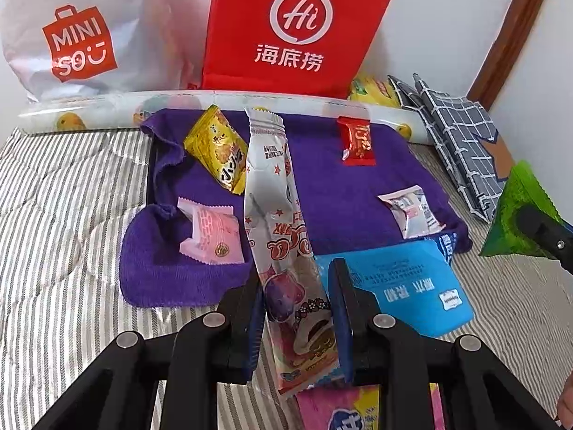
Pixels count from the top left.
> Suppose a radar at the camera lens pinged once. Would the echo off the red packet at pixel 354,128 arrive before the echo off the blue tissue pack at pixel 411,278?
No
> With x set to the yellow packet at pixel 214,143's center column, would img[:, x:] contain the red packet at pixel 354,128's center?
Yes
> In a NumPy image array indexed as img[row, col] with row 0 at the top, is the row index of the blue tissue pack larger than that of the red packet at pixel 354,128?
Yes
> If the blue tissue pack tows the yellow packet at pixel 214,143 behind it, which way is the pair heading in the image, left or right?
Right
